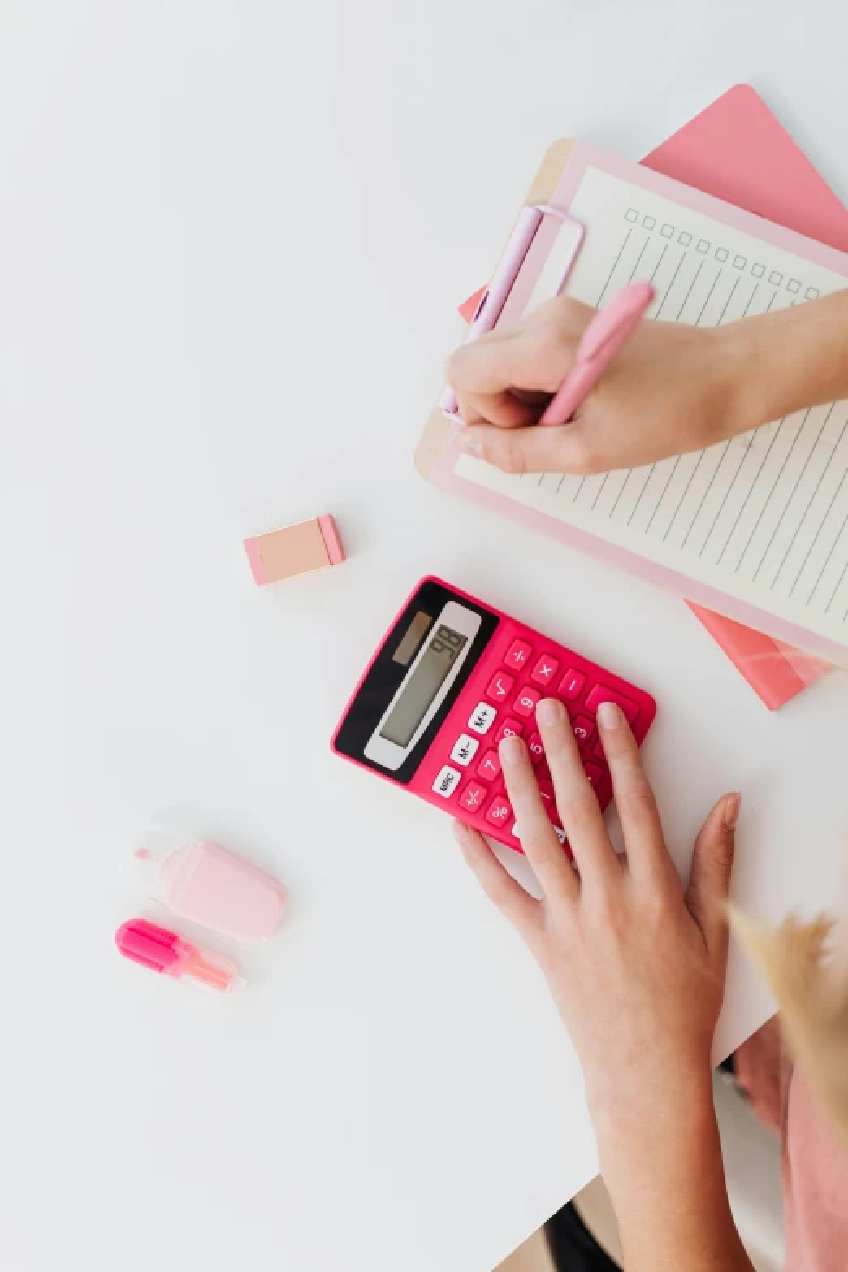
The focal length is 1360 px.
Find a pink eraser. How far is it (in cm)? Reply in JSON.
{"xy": [294, 549], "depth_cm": 69.0}
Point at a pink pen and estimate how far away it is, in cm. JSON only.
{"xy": [598, 350], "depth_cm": 53.1}
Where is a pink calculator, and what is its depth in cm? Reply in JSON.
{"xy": [473, 705], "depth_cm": 69.3}
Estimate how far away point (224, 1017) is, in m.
0.711
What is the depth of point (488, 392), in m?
0.589
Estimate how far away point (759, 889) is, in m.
0.698
